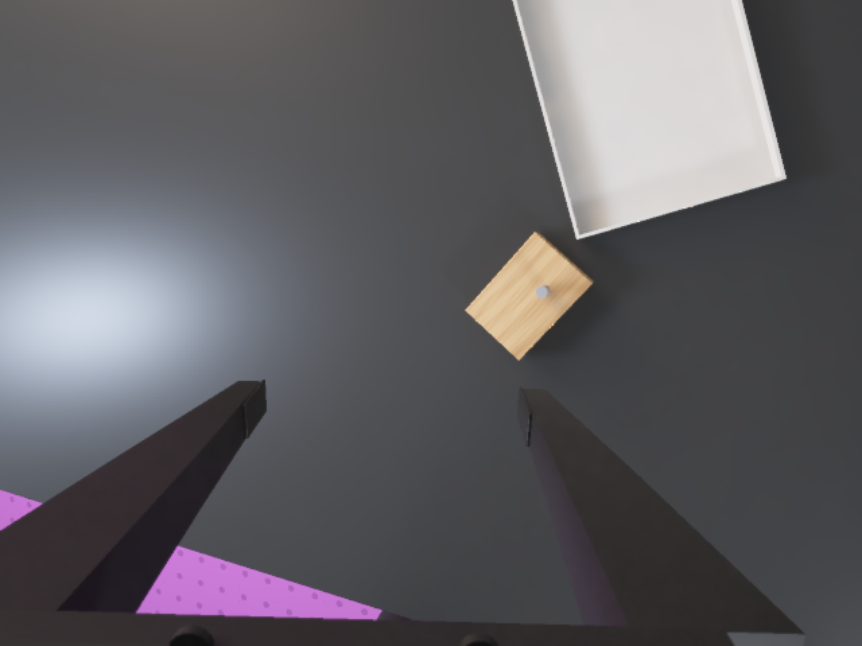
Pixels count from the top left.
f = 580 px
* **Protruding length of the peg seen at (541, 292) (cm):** 1.4 cm
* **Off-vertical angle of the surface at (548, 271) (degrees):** 90 deg
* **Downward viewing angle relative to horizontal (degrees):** 71 deg
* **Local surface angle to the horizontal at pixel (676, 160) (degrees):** 0 deg
